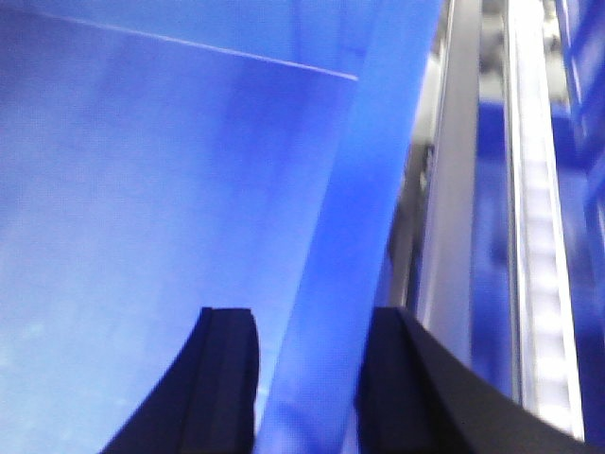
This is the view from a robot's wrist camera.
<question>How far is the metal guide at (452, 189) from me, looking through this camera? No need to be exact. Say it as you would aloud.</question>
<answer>Thirty-nine centimetres</answer>
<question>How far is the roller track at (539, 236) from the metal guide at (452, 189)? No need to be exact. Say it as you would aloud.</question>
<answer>Nine centimetres</answer>
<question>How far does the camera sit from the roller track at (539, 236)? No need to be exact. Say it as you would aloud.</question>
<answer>Forty-one centimetres</answer>
